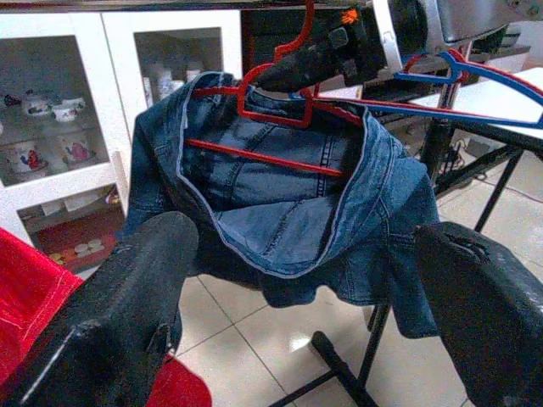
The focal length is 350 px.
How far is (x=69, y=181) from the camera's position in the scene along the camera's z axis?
849 mm

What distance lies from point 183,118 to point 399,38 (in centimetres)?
22.1

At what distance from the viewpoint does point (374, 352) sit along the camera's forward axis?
80.9 cm

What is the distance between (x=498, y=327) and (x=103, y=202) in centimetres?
102.7

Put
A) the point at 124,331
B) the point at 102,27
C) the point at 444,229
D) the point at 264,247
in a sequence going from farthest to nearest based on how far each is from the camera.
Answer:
the point at 102,27 > the point at 264,247 > the point at 444,229 > the point at 124,331

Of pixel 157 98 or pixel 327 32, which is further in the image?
pixel 157 98

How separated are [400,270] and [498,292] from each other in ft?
1.220

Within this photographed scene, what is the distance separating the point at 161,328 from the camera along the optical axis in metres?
0.076

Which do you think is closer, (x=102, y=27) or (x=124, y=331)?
(x=124, y=331)

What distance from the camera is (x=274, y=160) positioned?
0.395 meters

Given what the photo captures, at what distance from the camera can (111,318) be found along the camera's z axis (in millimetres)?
59

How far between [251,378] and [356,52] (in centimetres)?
88.1

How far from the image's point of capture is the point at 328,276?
0.445 meters

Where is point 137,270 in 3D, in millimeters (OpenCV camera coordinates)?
(-28, 13, 68)

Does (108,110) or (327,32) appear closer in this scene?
(327,32)

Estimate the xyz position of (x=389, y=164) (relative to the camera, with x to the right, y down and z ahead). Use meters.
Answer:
(0.109, -0.039, 0.338)

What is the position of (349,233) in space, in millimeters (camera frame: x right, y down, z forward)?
(70, 28, 335)

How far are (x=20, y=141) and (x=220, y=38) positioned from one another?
22.25 inches

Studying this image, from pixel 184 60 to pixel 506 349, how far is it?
104.7 centimetres

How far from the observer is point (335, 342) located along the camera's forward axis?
3.335 feet

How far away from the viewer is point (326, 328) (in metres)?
1.050

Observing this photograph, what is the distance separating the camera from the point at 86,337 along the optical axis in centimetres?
5.6

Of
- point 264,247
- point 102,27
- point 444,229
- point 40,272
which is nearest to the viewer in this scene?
point 444,229
